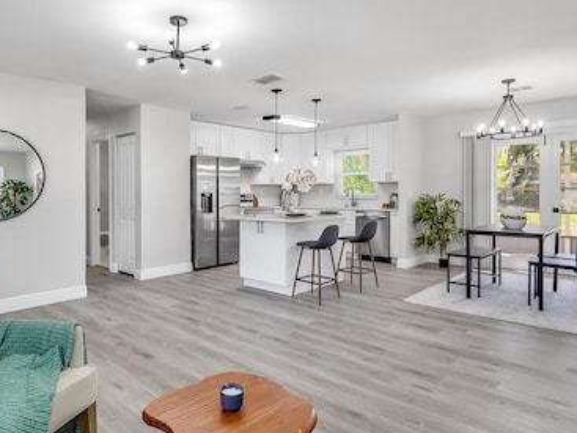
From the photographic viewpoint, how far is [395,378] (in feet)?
10.2

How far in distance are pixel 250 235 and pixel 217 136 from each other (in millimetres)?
2667

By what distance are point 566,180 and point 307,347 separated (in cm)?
497

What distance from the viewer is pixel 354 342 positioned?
3790 mm

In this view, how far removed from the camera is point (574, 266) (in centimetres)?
485

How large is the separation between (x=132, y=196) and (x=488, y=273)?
5.29 meters

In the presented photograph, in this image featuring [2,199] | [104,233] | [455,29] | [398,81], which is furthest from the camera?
[104,233]

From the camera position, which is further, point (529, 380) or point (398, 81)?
point (398, 81)

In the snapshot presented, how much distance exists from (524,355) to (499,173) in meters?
4.15

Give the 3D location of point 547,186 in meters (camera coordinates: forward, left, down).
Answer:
(6.70, -3.64, -0.46)

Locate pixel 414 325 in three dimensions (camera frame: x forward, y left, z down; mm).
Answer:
(4287, -1125, 981)

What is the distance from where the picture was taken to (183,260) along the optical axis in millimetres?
6602

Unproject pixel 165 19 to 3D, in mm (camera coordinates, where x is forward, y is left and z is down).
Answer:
(2980, 890, -1419)

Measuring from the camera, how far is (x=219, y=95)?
5.48 meters

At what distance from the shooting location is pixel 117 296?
16.6ft

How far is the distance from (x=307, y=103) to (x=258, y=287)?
103 inches

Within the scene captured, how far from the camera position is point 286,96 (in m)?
5.70

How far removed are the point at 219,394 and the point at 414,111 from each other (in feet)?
20.4

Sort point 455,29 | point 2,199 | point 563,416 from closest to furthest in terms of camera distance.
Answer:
point 563,416 → point 455,29 → point 2,199

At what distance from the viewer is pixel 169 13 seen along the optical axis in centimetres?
289

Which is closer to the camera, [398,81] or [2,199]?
[2,199]

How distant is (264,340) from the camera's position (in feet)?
12.3

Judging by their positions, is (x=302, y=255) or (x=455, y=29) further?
(x=302, y=255)
